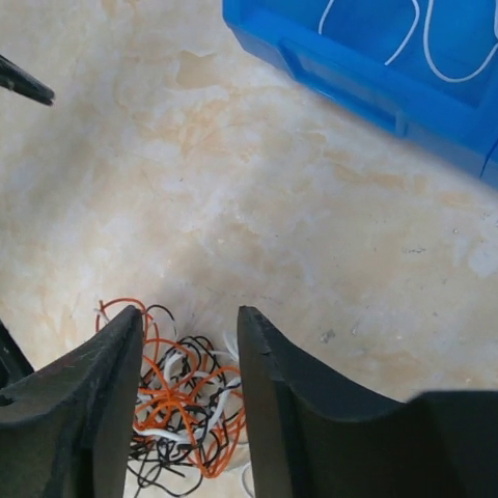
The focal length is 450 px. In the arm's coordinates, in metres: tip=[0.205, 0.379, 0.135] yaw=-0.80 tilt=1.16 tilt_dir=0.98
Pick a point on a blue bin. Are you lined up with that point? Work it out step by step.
Blue bin: at (451, 116)
Spot straight below the gripper: (287, 335)
Gap right in the image: about 0.089 m
Gap up in the image: about 0.083 m
Image right, in the arm's axes = (cos(yaw), sin(yaw)) = (cos(-0.80), sin(-0.80)) = (0.697, -0.717)
Image up, in the arm's axes = (-sin(yaw), cos(yaw)) = (0.717, 0.697)
Move = gap right * image right + gap up * image up = 0.089 * (0.697, -0.717) + 0.083 * (0.717, 0.697) = (0.122, -0.006) m
New position = tip + move = (0.205, 0.379) + (0.122, -0.006) = (0.327, 0.373) m
Distance to move = sqrt(0.122^2 + (-0.006)^2) = 0.122 m
Lined up (within 0.02 m)? 0.122 >= 0.02, so no
